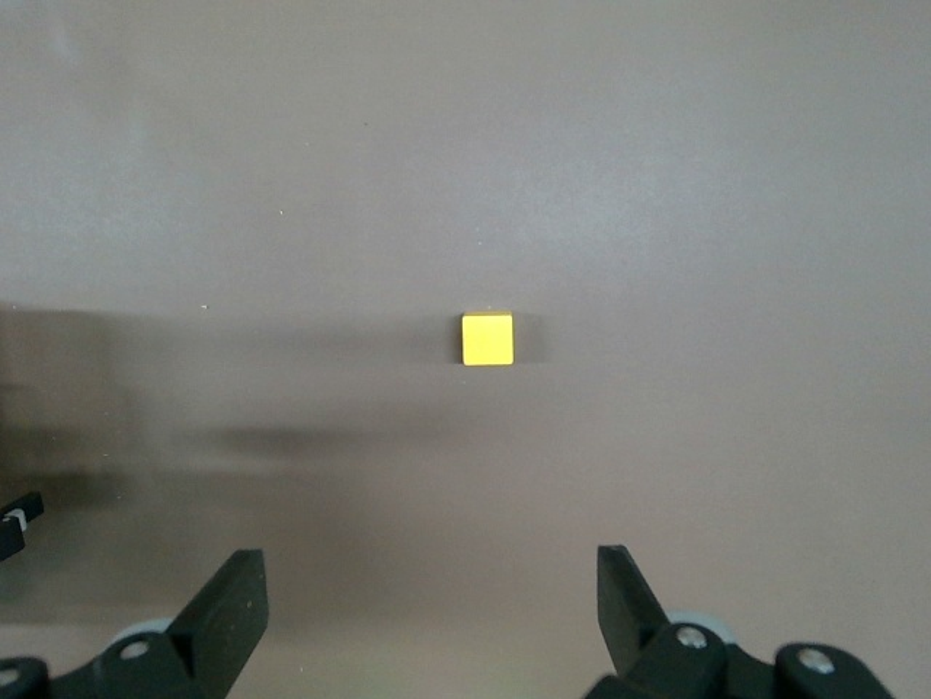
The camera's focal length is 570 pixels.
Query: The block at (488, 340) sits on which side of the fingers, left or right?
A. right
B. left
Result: A.
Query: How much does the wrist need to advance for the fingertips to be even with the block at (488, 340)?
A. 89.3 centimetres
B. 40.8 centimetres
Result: B.
